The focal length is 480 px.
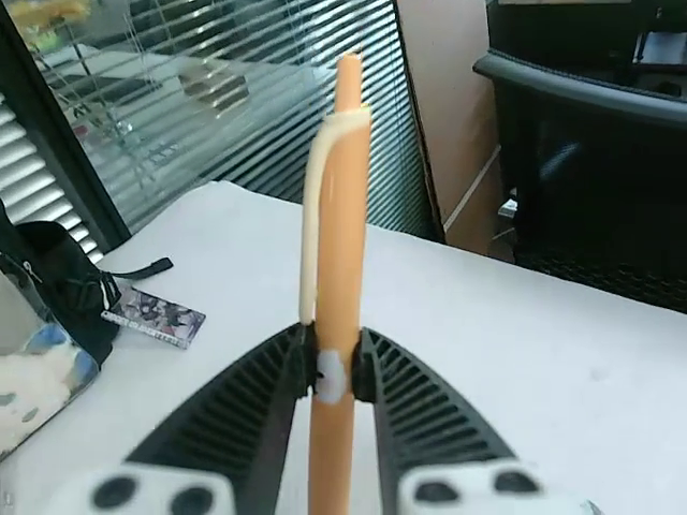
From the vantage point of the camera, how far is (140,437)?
17.98 inches

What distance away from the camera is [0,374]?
43.0 cm

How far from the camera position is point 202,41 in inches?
30.56

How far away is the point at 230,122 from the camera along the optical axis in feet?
2.815

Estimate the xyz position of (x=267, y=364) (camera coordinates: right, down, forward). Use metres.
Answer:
(-0.020, 0.025, 0.112)

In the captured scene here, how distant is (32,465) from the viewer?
450mm

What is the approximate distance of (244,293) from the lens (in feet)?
1.920

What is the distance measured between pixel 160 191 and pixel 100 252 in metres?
0.138

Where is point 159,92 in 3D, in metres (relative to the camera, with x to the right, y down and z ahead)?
(-0.298, -0.253, 0.743)

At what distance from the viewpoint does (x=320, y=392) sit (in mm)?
132

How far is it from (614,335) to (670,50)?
0.892 meters

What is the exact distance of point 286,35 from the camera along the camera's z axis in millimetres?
899

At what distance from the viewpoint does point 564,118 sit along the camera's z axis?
0.500 meters

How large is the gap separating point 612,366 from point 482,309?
5.07 inches

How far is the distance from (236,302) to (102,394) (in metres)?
0.167

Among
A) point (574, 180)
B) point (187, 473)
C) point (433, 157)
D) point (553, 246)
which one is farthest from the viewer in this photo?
point (433, 157)

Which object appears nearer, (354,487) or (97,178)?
(354,487)

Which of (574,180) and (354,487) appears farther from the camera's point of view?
(574,180)

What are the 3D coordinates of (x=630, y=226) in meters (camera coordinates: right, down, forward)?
(0.337, -0.038, 0.592)

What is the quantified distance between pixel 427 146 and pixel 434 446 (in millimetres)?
1120

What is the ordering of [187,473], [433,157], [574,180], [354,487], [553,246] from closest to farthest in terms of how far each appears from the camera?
[187,473], [354,487], [574,180], [553,246], [433,157]

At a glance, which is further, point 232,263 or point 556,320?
point 232,263

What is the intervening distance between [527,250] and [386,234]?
10.63 inches
